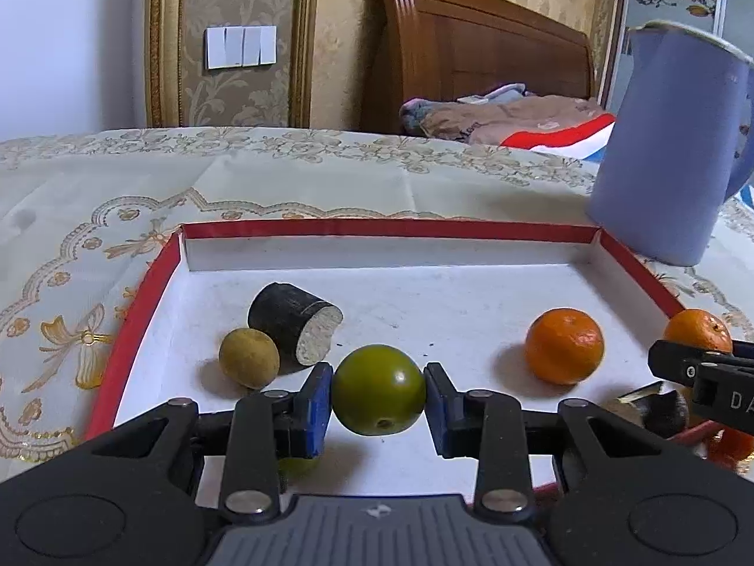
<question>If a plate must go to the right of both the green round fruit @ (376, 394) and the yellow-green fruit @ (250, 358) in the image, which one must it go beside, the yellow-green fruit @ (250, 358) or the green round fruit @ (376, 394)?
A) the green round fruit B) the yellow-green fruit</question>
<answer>A</answer>
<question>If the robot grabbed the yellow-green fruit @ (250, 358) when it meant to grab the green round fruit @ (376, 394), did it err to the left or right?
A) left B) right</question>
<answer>A</answer>
